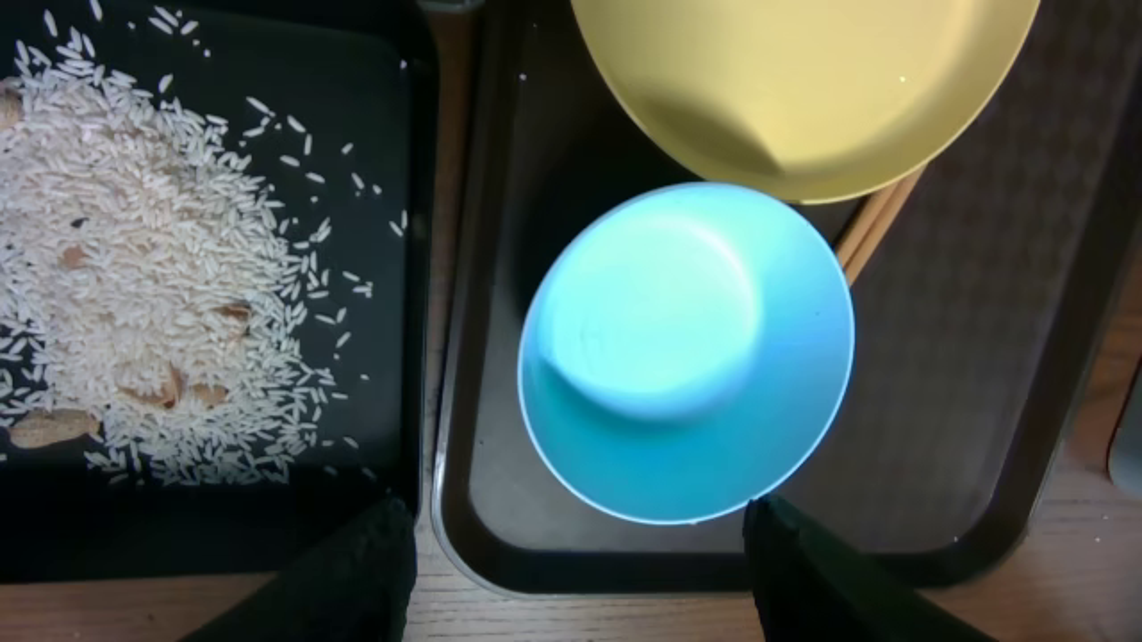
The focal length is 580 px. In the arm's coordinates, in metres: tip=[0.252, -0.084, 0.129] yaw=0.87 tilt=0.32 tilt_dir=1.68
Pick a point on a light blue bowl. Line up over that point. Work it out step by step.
Light blue bowl: at (687, 345)
Where the gripper would land: (494, 330)
Error right in the picture ~ 0.079 m
Error up in the picture ~ -0.009 m
Picture right, in the arm's axes = (cos(yaw), sin(yaw)) = (cos(0.87), sin(0.87)) = (0.645, 0.764)
Picture up, in the arm's axes = (-sin(yaw), cos(yaw)) = (-0.764, 0.645)
Move = error right * picture right + error up * picture up = 0.079 * (0.645, 0.764) + (-0.009) * (-0.764, 0.645) = (0.058, 0.055) m
New position = tip + move = (0.252, -0.084) + (0.058, 0.055) = (0.310, -0.029) m
Length of the move = sqrt(0.058**2 + 0.055**2) = 0.080 m
Lined up before the move (within 0.02 m)? 0.080 >= 0.02, so no
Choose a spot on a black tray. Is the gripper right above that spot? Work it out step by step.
Black tray: at (989, 277)
Where the gripper would land: (494, 330)
Error right in the picture ~ 0.228 m
Error up in the picture ~ 0.016 m
Picture right, in the arm's axes = (cos(yaw), sin(yaw)) = (cos(0.87), sin(0.87)) = (0.645, 0.764)
Picture up, in the arm's axes = (-sin(yaw), cos(yaw)) = (-0.764, 0.645)
Move = error right * picture right + error up * picture up = 0.228 * (0.645, 0.764) + 0.016 * (-0.764, 0.645) = (0.135, 0.185) m
New position = tip + move = (0.252, -0.084) + (0.135, 0.185) = (0.387, 0.101) m
Length of the move = sqrt(0.135**2 + 0.185**2) = 0.229 m
Lined up (within 0.02 m)? 0.229 >= 0.02, so no
